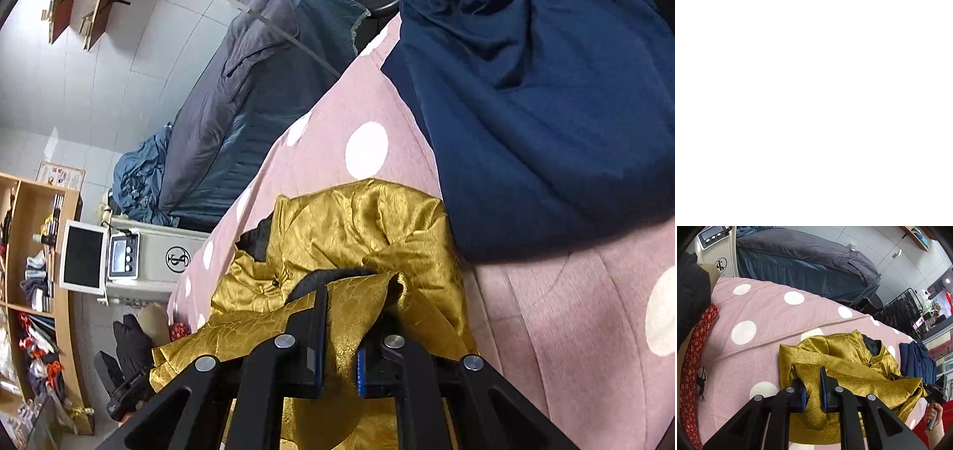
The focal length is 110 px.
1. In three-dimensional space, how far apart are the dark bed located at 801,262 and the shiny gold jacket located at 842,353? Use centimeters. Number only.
76.7
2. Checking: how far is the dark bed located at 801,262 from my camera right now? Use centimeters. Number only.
64.3
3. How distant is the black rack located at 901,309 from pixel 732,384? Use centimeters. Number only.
151.0
